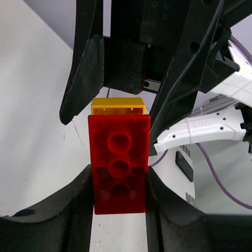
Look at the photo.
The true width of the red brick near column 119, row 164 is 3.1 cm.
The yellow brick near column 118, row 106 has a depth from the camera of 12.0 cm.
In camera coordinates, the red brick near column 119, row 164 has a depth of 12.5 cm.
